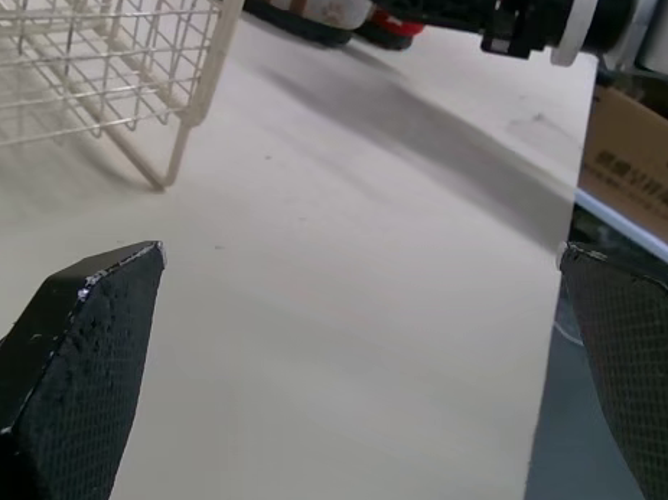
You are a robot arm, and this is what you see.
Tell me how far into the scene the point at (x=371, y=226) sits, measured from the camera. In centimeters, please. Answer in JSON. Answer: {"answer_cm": 24.1}
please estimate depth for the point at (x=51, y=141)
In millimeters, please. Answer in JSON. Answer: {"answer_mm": 196}
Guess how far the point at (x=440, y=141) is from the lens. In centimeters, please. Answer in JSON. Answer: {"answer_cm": 31.7}
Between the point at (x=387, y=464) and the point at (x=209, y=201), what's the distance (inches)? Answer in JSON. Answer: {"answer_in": 4.3}
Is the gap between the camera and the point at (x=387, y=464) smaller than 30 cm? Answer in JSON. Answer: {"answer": true}
